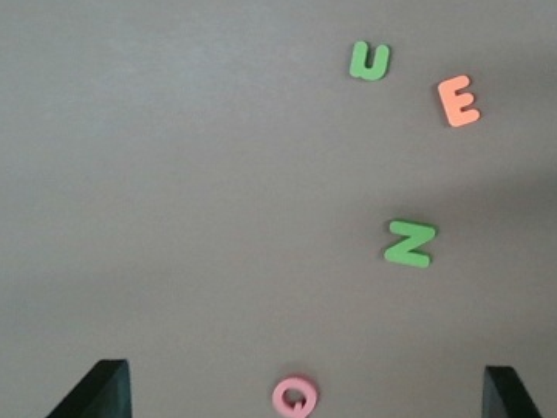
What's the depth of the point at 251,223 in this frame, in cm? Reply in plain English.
Relative to the camera, the point at 251,223 sits at a depth of 43.9 cm.
